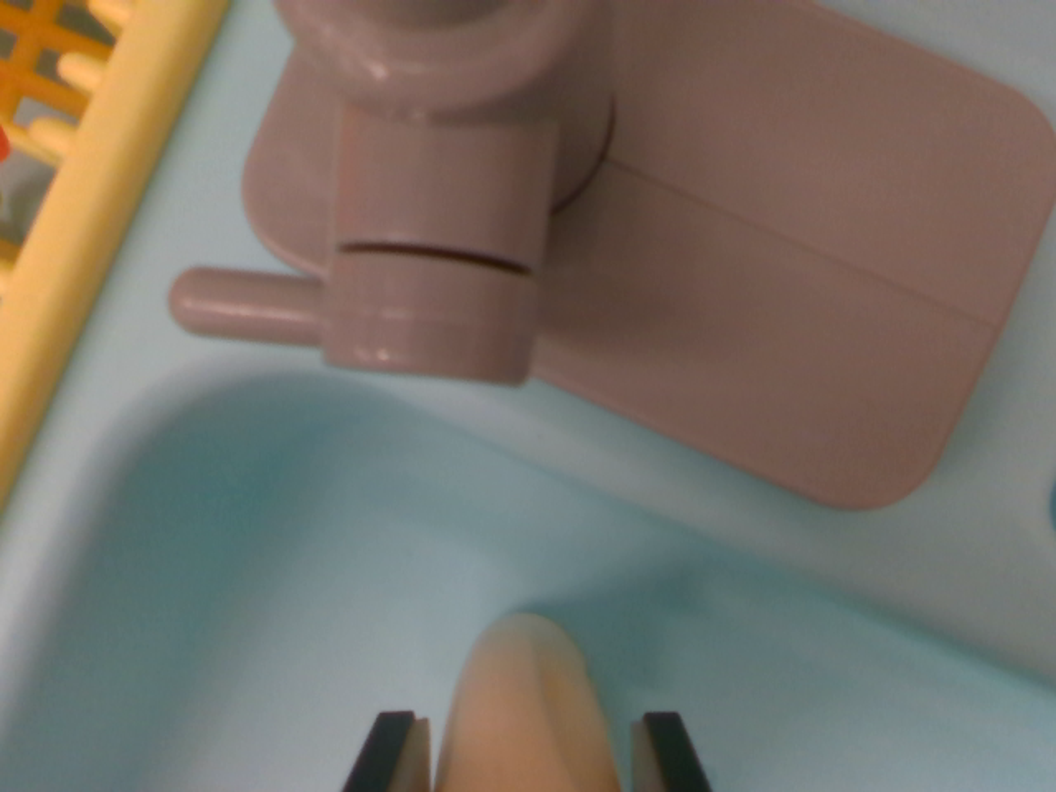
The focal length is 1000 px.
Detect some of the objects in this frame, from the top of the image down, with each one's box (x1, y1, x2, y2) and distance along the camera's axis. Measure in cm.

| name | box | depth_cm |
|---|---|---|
| yellow plastic basket | [0, 0, 228, 507] | 12.6 |
| light blue sink basin | [0, 0, 1056, 792] | 17.5 |
| brown toy faucet | [172, 0, 612, 383] | 7.5 |

